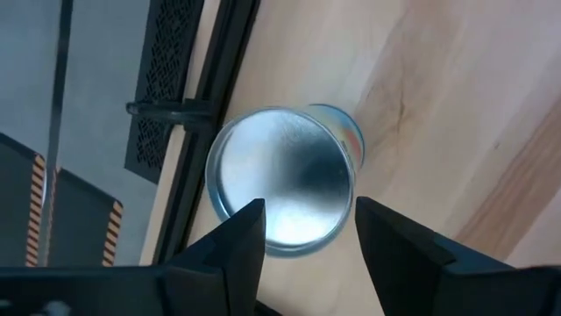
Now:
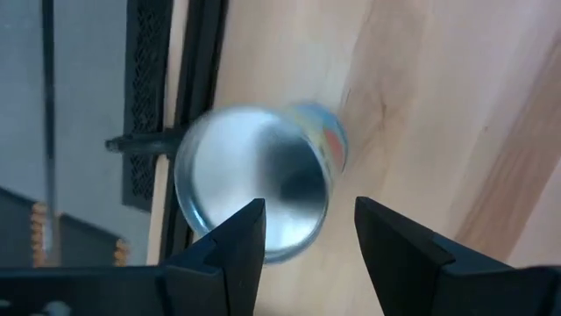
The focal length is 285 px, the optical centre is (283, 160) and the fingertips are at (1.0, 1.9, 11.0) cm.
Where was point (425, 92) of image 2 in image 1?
[444, 101]
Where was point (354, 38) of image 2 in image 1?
[385, 37]
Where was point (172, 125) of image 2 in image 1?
[192, 98]
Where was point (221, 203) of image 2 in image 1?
[243, 191]
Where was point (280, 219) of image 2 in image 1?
[299, 212]
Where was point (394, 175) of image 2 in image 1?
[402, 176]
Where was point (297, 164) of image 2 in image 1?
[323, 162]
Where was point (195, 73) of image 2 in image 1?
[223, 53]
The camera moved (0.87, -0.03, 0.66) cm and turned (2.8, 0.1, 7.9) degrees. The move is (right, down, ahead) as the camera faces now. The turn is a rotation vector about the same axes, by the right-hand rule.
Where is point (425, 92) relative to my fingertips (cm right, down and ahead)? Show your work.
In image 1: (444, 101)
Lens distortion: small
Corrected for the turn = (444, 101) rotated by (-2.8, -0.1, -7.9) degrees = (433, 94)
Parallax in x = 433 − 425 = 8 px, too small to triangulate
Estimated depth ≈ 17.8 cm
Right of the camera = (x − centre x) × depth / focal length = (425 − 283) × 17.8 / 285 = 8.9 cm
Down from the camera = (y − centre y) × depth / focal length = (92 − 160) × 17.8 / 285 = -4.2 cm
From the fingertips = (right, down, depth) − fingertips = (8.9, -4.2, 17.8) − (1.0, 1.9, 11.0) = (7.9, -6.1, 6.8) cm
Between the fingers? no
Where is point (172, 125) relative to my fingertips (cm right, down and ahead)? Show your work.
In image 1: (192, 98)
Lens distortion: small
Corrected for the turn = (192, 98) rotated by (-2.8, -0.1, -7.9) degrees = (186, 125)
Parallax in x = 186 − 172 = 14 px
Pixels from centre = 186 − 283 = -97 px
Depth = (focal length × move right − pixels from centre × move ahead) / parallax = (285 × 0.87 − (-97) × 0.66) / 14 = (247.95 − (-64.02)) / 14 = 311.97 / 14 = 22.3 cm
Right of the camera = (x − centre x) × depth / focal length = (172 − 283) × 22.3 / 285 = -8.7 cm
Down from the camera = (y − centre y) × depth / focal length = (125 − 160) × 22.3 / 285 = -2.7 cm
From the fingertips = (right, down, depth) − fingertips = (-8.7, -2.7, 22.3) − (1.0, 1.9, 11.0) = (-9.7, -4.6, 11.3) cm
Between the fingers? no
